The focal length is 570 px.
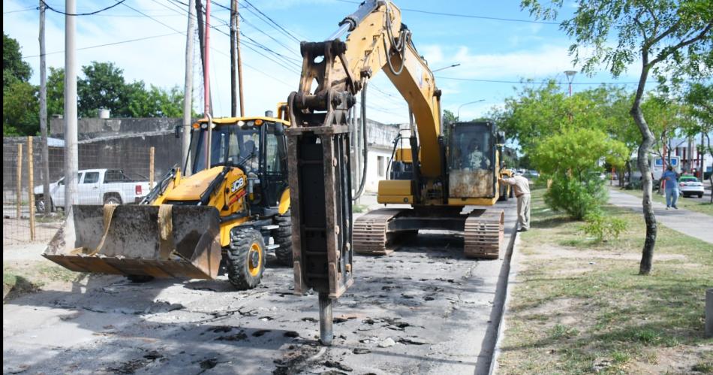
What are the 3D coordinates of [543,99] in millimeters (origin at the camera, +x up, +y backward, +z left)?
(4630, -30094, -9874)

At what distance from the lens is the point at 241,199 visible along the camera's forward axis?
9211 millimetres

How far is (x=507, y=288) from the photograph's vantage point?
818cm

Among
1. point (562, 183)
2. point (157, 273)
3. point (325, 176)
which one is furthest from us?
point (562, 183)

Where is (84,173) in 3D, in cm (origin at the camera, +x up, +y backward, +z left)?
(47, -1980, 944)

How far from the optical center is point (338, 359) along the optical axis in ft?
18.3

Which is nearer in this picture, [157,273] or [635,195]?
[157,273]

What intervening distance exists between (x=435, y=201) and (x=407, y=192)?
0.72 meters

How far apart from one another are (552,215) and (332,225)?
1590 centimetres

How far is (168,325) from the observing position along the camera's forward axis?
22.6 ft

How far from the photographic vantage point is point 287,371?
207 inches

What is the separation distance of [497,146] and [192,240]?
25.3 ft

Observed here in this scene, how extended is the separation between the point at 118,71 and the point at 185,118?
148 feet

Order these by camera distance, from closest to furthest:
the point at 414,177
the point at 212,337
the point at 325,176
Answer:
the point at 325,176
the point at 212,337
the point at 414,177

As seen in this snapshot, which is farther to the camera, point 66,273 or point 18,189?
point 18,189

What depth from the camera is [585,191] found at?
16734 millimetres

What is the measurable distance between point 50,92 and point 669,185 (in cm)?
5017

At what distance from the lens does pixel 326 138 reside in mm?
5270

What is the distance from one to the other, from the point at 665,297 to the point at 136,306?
6739 mm

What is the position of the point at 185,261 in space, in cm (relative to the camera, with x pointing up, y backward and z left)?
(-92, -710, 212)

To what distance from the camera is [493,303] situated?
7.90 meters

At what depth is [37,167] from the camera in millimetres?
21703

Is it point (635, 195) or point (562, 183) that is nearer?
point (562, 183)
